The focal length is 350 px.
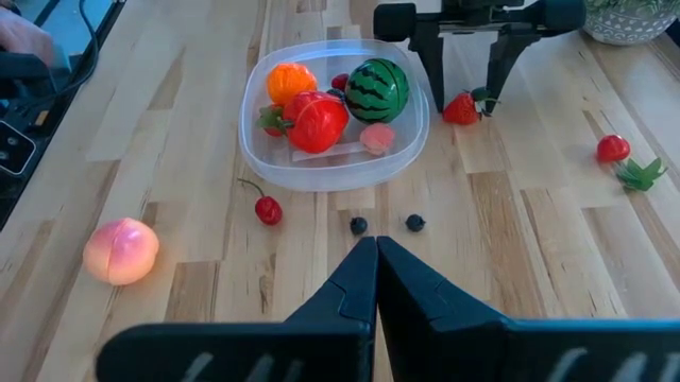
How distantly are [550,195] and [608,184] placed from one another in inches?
2.22

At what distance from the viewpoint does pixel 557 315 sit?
10.44 inches

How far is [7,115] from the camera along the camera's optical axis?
1.224 feet

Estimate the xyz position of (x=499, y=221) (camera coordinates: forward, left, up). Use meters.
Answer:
(0.305, -0.137, -0.025)

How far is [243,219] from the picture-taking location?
317 millimetres

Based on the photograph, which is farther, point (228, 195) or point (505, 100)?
point (505, 100)

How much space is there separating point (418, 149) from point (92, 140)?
1.161 feet

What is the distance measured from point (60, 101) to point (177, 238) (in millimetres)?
267

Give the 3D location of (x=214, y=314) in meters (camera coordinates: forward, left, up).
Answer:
(0.277, 0.105, -0.098)

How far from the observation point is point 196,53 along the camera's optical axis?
448mm

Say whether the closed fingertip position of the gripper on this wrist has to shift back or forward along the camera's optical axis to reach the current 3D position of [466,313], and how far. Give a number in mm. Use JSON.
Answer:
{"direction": "back", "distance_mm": 48}

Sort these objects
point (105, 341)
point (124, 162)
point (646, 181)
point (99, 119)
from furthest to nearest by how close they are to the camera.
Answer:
point (99, 119) → point (124, 162) → point (646, 181) → point (105, 341)

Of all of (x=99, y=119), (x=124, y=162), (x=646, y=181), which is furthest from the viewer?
(x=99, y=119)

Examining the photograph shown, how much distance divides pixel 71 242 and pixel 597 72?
0.568 metres

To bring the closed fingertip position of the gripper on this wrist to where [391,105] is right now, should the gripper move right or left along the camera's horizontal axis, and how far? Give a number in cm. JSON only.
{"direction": "right", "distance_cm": 3.1}

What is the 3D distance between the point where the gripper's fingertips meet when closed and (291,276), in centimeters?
19.4

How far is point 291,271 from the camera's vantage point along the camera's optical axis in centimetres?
29.0

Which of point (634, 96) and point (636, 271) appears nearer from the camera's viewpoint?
point (636, 271)

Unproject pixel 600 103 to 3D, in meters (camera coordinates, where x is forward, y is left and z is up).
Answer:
(0.362, -0.270, 0.095)

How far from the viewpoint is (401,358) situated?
0.253 feet

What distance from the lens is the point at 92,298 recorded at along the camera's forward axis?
0.289 m

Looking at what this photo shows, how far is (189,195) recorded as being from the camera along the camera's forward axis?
333mm

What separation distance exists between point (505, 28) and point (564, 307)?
24.4 centimetres

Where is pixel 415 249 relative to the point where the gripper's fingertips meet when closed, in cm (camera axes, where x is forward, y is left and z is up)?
(18.4, -5.0, -3.0)

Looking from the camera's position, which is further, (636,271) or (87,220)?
(87,220)

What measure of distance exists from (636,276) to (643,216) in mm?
58

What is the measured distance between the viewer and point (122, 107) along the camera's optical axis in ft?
1.324
